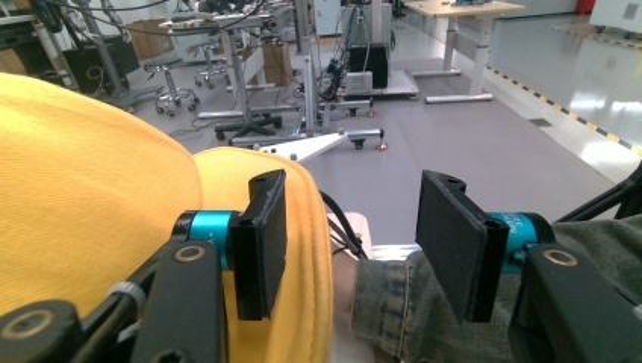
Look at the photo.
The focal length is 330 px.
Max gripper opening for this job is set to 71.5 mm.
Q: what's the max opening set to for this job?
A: The max gripper opening is set to 71.5 mm.
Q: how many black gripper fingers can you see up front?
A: There are two black gripper fingers.
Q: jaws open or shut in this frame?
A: The jaws are open.
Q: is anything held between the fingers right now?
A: No, the gripper isn't holding anything.
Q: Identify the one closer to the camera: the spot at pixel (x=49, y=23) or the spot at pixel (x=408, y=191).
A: spot at pixel (x=408, y=191)
